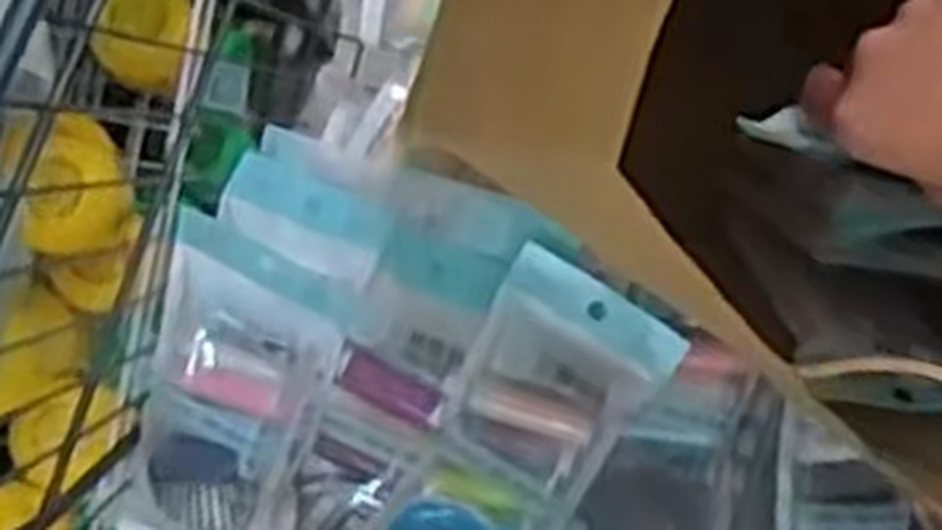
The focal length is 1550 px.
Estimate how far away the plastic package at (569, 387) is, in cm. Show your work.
Edge pixels: (611, 288), (494, 470)
True span: about 10.4 cm
Span in the image = sqrt((611 - 494)^2 + (470 - 288)^2) = 216 px
Distance = focal length * true span / span in the image = 1550 * 10.4 / 216 = 74.6 cm
